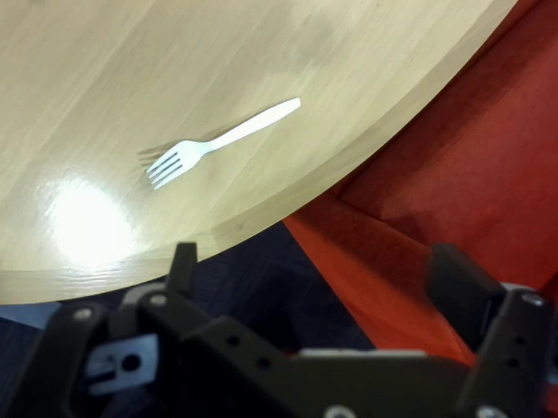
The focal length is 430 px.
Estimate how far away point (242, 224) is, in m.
0.418
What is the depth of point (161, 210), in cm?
37.7
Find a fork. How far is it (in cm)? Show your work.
Position in the image: (182, 157)
Edges: (148, 176), (272, 106)
Apparent size = √((272 - 148)² + (176 - 106)²) = 142 px
True size ≈ 12.8 cm
Depth = focal length × true size / apparent size = 430 × 12.8 / 142 = 38.8 cm
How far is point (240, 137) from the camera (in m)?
0.383
